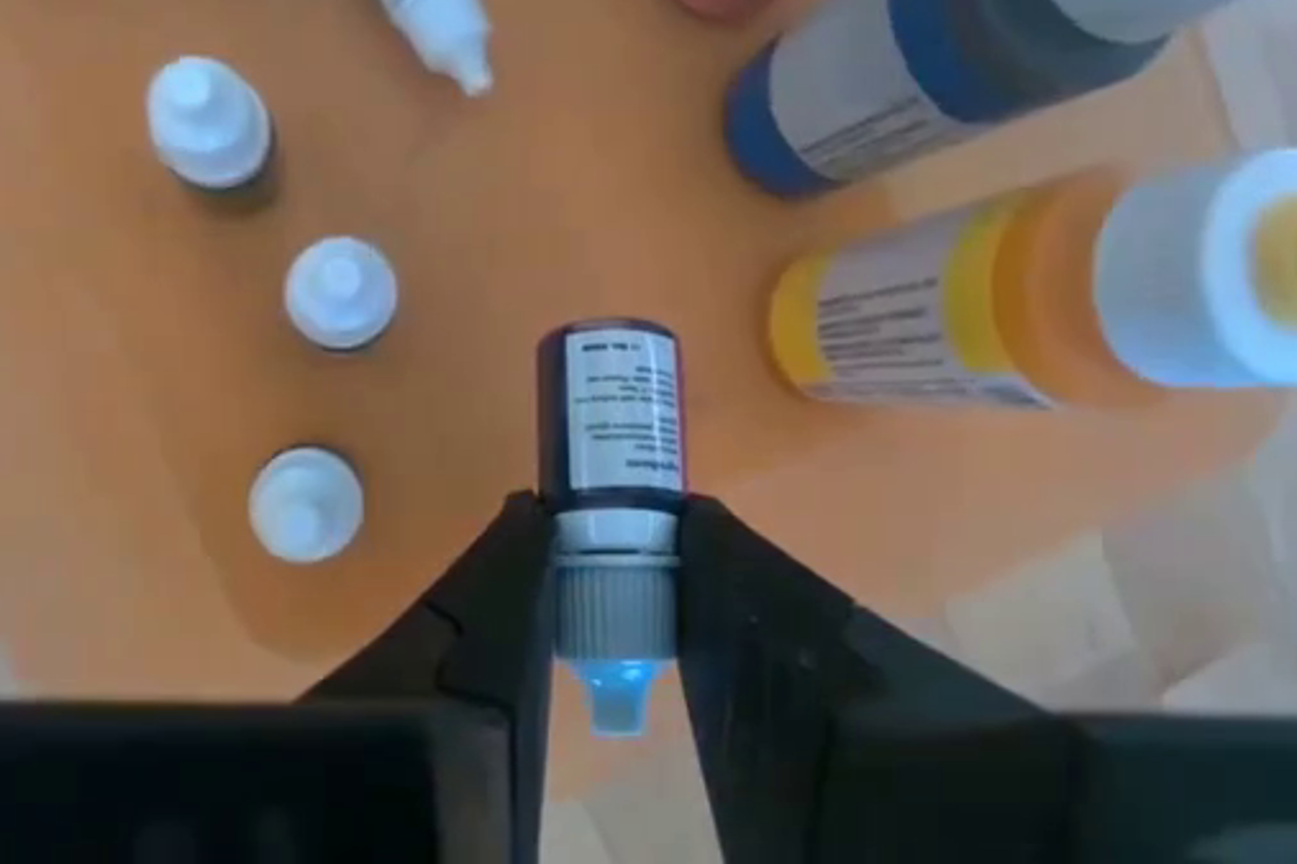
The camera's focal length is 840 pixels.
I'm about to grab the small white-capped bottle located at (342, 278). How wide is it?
17 millimeters
